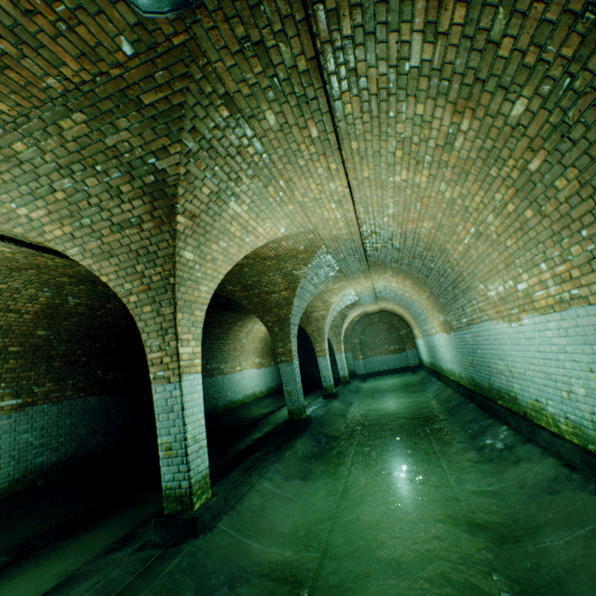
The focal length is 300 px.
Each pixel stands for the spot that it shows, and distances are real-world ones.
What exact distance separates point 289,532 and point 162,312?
10.9 ft

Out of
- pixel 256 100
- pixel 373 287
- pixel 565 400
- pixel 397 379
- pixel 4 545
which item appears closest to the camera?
pixel 256 100

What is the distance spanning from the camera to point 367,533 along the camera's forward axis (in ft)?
12.5

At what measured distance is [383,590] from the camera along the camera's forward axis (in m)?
2.86

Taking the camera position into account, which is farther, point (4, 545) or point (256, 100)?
point (4, 545)

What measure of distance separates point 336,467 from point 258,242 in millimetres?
4592

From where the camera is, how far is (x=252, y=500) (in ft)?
14.4

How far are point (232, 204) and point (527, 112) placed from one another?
10.8ft

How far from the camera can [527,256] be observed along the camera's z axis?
3.52 m

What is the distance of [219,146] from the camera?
333 cm

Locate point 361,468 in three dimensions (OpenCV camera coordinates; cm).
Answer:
(126, 339, 591)

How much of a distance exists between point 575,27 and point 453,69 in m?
0.85

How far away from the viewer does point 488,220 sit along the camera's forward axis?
3.90 m

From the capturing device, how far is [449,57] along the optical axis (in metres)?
2.40

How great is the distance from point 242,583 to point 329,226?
5.33 m

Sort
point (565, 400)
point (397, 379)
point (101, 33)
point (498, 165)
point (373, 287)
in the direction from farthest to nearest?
point (397, 379) > point (373, 287) > point (565, 400) > point (498, 165) > point (101, 33)

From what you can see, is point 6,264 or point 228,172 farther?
point 6,264

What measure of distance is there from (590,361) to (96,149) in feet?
17.8

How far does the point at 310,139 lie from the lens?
3.49 m

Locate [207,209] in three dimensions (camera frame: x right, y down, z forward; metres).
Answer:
(-1.19, -1.17, 3.91)

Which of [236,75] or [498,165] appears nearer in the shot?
[236,75]

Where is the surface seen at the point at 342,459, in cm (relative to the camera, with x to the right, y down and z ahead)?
(92, 338, 623)

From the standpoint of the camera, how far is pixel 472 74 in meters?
2.43
